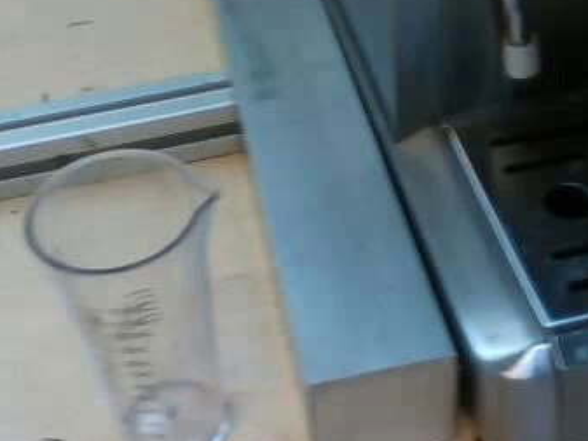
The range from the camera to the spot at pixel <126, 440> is 0.378 m.
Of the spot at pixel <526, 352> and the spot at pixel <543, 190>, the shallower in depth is the spot at pixel <526, 352>.
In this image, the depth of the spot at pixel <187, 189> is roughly 0.340 m.
